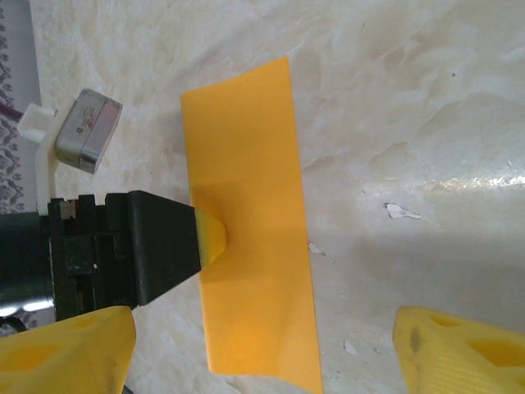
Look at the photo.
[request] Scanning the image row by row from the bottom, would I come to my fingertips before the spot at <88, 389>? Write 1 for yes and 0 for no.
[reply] 0
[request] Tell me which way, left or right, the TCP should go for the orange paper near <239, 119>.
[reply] left
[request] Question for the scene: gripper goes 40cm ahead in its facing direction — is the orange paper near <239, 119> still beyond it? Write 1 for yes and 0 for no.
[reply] 0
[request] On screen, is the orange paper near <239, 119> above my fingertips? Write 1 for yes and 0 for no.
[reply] 1
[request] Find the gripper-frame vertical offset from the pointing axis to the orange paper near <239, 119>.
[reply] up by 2.8cm
